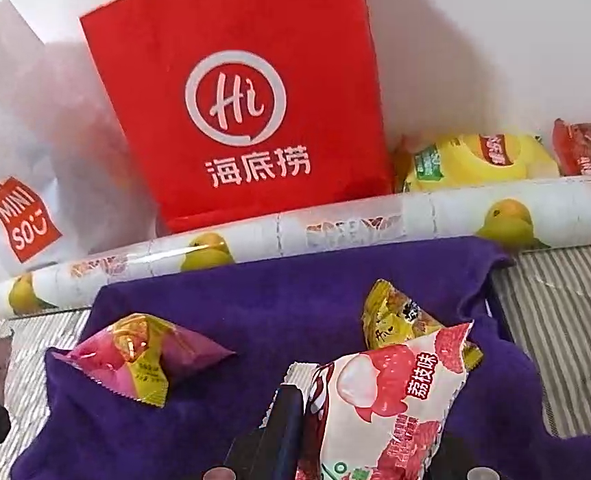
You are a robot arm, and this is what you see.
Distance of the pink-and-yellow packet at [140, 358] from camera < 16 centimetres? No
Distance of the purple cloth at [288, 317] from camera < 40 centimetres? Yes
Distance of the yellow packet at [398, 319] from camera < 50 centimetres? Yes
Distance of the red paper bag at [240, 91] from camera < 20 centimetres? No
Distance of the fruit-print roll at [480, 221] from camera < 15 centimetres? No
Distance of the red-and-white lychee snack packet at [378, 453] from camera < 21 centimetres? Yes
